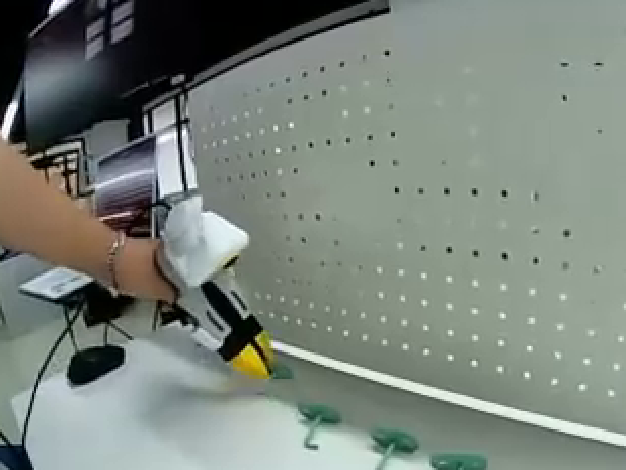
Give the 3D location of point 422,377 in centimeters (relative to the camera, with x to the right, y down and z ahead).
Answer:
(10.9, 14.3, 40.5)

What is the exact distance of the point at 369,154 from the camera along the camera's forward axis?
39.9 centimetres

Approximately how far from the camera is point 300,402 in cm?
42.5

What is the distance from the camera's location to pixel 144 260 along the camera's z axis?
416 mm

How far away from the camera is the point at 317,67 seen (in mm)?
424

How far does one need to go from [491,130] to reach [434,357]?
220 millimetres

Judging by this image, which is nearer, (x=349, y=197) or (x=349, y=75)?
(x=349, y=75)

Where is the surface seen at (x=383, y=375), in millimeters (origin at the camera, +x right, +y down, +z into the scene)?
(76, 152, 441)

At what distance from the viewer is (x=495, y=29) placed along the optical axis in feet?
0.955

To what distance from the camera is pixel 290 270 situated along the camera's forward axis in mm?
512

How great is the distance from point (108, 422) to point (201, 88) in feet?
1.480

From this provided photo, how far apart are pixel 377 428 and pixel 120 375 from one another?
1.284ft

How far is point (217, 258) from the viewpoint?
39.7 cm

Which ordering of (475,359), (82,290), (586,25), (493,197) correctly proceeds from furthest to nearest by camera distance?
(82,290) → (475,359) → (493,197) → (586,25)

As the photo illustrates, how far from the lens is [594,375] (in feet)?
0.911

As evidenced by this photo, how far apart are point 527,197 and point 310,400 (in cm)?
29.5

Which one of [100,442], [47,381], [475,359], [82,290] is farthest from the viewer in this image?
[82,290]

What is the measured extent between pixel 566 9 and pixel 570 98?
0.073 m

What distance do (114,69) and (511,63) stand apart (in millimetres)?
778

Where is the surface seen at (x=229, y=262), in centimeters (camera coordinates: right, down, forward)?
(-8.2, 2.5, 42.1)

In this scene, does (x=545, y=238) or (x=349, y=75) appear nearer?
(x=545, y=238)

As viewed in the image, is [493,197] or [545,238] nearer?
[545,238]

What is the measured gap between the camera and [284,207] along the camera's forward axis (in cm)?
49.7
